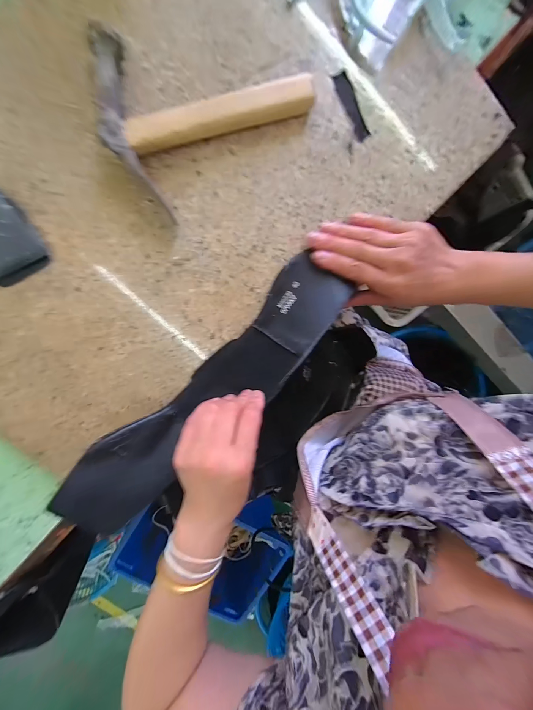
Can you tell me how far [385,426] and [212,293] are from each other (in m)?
0.21

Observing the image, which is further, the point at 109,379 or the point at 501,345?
the point at 501,345

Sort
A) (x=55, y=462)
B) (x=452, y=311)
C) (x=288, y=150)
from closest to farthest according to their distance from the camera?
(x=288, y=150) < (x=55, y=462) < (x=452, y=311)

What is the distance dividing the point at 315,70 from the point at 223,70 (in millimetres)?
85

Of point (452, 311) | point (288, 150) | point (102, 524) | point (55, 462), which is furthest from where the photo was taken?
point (452, 311)

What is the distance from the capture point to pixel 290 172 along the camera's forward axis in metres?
0.25

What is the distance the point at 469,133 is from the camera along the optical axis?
253 mm

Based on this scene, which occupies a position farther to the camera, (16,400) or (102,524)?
(16,400)

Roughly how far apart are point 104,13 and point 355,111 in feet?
0.75

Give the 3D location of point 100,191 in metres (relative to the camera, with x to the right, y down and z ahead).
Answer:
(-0.155, -0.153, 0.238)

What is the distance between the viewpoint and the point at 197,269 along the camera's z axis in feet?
0.84

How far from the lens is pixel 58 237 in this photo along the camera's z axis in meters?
0.24

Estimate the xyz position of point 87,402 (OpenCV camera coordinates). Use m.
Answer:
(-0.186, 0.049, 0.264)

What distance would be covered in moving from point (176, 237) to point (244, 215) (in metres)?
0.07

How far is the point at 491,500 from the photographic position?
6.51 inches

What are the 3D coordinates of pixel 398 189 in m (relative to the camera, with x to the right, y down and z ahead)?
(0.134, -0.168, 0.258)

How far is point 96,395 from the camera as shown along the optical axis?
0.868 ft

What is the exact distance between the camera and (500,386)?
951 millimetres

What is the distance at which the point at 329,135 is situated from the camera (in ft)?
0.81

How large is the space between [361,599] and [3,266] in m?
0.41

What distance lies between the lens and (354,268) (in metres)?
0.25

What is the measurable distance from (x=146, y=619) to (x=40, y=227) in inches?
14.83

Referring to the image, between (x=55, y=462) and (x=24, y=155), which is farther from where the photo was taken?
(x=55, y=462)
